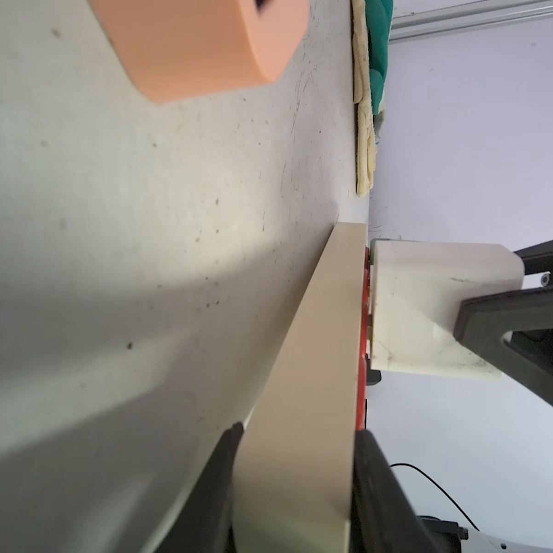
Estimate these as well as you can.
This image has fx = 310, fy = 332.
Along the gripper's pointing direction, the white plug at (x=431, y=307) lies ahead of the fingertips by 6.4 centimetres.
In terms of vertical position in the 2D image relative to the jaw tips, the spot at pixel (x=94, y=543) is further down.
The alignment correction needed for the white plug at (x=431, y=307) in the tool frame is 6.2 centimetres right and 0.7 centimetres up.
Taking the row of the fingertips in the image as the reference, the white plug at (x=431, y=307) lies above it.
